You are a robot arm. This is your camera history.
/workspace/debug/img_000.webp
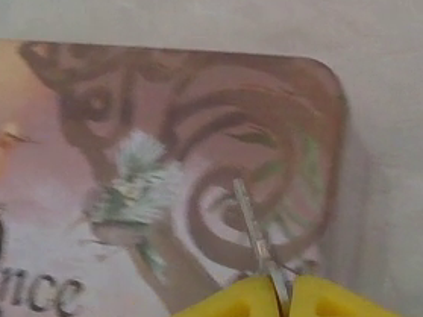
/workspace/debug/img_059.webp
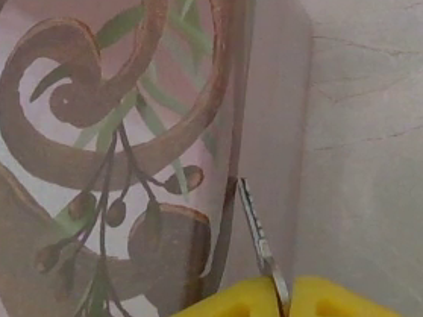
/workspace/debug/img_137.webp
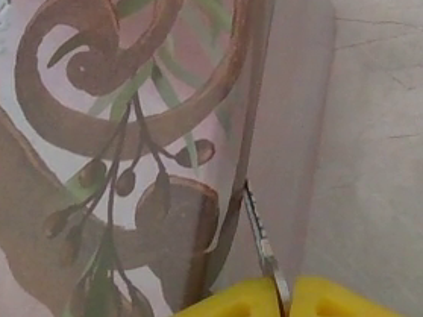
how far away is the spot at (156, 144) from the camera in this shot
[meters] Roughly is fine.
0.10
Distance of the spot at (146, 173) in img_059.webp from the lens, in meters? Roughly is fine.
0.10
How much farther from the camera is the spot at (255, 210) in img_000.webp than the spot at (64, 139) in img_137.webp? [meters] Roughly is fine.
0.07
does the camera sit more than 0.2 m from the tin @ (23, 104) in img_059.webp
No.
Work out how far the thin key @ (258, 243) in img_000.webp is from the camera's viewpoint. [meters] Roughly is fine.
0.16
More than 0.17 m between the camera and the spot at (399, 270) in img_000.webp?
Yes.
